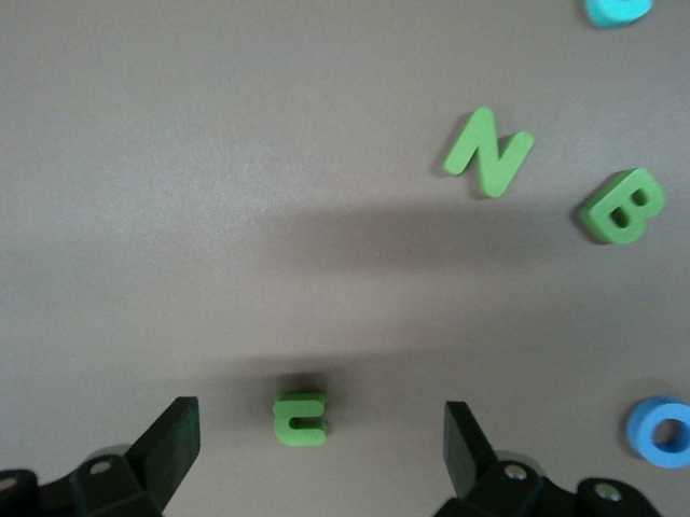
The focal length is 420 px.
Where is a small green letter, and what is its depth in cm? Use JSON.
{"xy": [615, 214], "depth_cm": 19.1}
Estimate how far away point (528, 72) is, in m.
0.185
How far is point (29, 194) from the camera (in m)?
0.190
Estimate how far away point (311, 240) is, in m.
0.194
